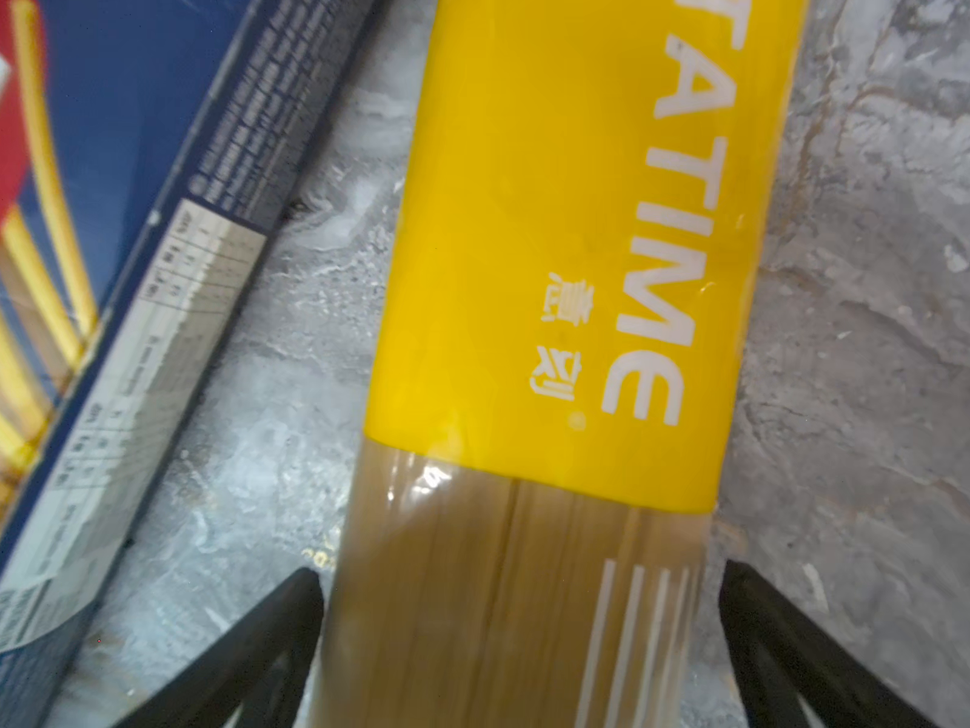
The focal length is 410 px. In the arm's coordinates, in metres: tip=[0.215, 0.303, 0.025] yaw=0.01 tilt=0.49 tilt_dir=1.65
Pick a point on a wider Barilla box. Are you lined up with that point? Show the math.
Wider Barilla box: at (142, 112)
Where the gripper would land: (523, 591)
Offset right in the picture ≈ -0.069 m
Offset up in the picture ≈ 0.091 m
Picture right, in the arm's axes = (cos(yaw), sin(yaw)) = (cos(0.01), sin(0.01)) = (1.000, 0.010)
Picture up, in the arm's axes = (-sin(yaw), cos(yaw)) = (-0.010, 1.000)
Move = offset right * picture right + offset up * picture up = -0.069 * (1.000, 0.010) + 0.091 * (-0.010, 1.000) = (-0.070, 0.090) m
Target = tip + move = (0.215, 0.303) + (-0.070, 0.090) = (0.145, 0.393) m
Length of the move = sqrt((-0.070)^2 + 0.090^2) = 0.114 m
Lined up (within 0.02 m)? 0.114 >= 0.02, so no
